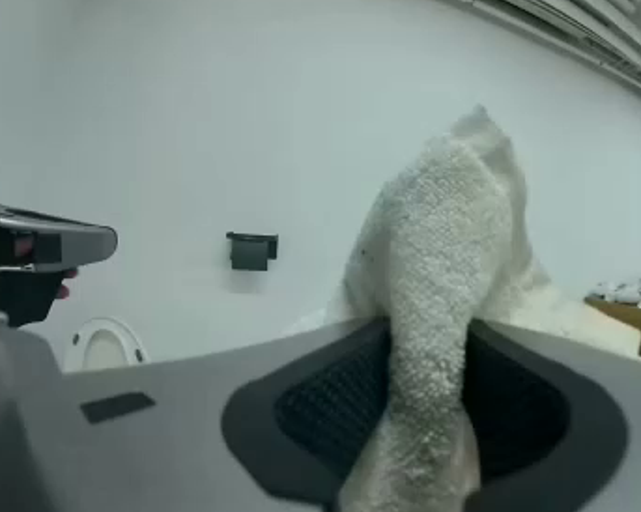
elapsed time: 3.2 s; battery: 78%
What's the range from the camera to the point at (303, 217)? Answer in a sentence.
That's 119.4 centimeters.
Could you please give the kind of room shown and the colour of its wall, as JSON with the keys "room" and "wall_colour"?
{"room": "bathroom", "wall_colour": "white"}
distance camera the cloth seen at (430, 318)
Tell me briefly.
About 9.8 centimeters from the camera.
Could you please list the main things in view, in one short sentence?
A white towel, a white toilet seat, a small black wall fixture and another gripper with fingertips behind it are in view.
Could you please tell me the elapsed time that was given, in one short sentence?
The elapsed time given is 3.2 s.
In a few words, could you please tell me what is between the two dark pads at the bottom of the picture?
A fluffy white towel
